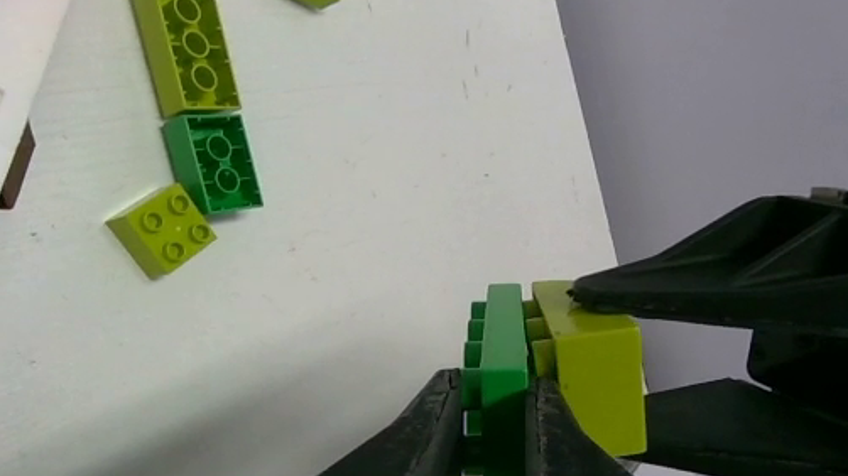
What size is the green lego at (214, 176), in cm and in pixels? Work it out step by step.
True span ≈ 4.8 cm
Endpoints: (199, 115), (224, 211)
Span in the image = √((224 − 199)² + (211 − 115)²) = 99 px
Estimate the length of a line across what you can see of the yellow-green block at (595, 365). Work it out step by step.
True span ≈ 2.0 cm
Endpoints: (555, 376), (640, 353)
Span in the image = √((640 − 555)² + (376 − 353)²) = 88 px
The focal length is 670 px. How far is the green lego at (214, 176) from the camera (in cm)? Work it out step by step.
Depth = focal length × true span ÷ span in the image = 670 × 4.8 ÷ 99 = 32.5 cm
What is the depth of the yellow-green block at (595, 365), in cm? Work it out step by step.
Depth = focal length × true span ÷ span in the image = 670 × 2.0 ÷ 88 = 15.2 cm
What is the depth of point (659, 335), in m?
0.80
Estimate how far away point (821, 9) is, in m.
0.60
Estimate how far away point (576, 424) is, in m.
0.11
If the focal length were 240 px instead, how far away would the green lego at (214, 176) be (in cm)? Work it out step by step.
Depth = focal length × true span ÷ span in the image = 240 × 4.8 ÷ 99 = 11.6 cm
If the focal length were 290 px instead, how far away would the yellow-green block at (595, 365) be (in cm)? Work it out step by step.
Depth = focal length × true span ÷ span in the image = 290 × 2.0 ÷ 88 = 6.6 cm
